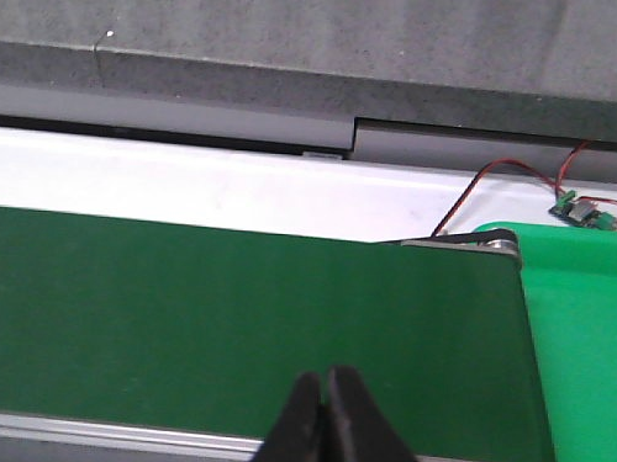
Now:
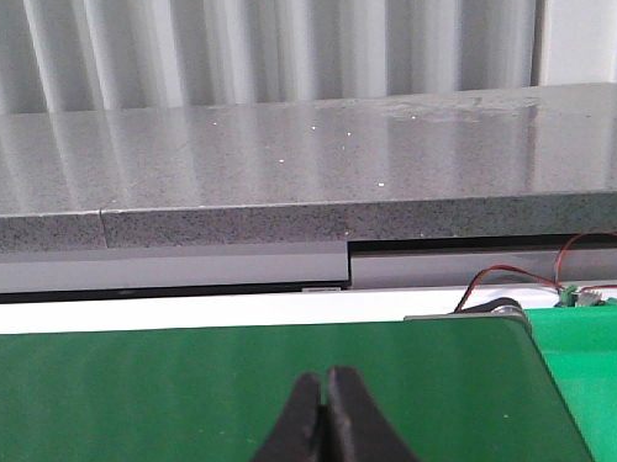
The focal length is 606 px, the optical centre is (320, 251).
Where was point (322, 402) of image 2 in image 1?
on the gripper
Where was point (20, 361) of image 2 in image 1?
[26, 243]
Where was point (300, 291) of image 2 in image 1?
[301, 155]
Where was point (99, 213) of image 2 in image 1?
[94, 50]
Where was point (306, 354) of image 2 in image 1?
[305, 273]
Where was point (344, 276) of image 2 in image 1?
[348, 145]
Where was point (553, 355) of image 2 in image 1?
[535, 270]
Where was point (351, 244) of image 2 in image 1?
[359, 119]
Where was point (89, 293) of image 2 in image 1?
[83, 126]
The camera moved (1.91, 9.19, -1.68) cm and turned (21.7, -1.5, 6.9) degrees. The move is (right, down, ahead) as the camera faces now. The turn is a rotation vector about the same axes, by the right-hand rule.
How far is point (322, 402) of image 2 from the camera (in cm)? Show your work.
Match in image 1: it moves with the camera, so can't triangulate
Depth by eye ≈ 10.1 cm
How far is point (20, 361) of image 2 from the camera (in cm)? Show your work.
Match in image 1: (26, 243)
Lens distortion: small
With the camera's turn undone = (26, 243) rotated by (-21.7, 1.5, -6.9) degrees = (38, 519)
Disparity in y = 519 - 361 = 158 px
Pixels from centre = 519 - 251 = 268 px
Depth = (focal length × move down - pixels from centre × move ahead) / disparity = (606 × 9.19 - 268 × (-1.68)) / 158 = (5569.14 - (-450.24)) / 158 = 6019.38 / 158 = 38.1 cm
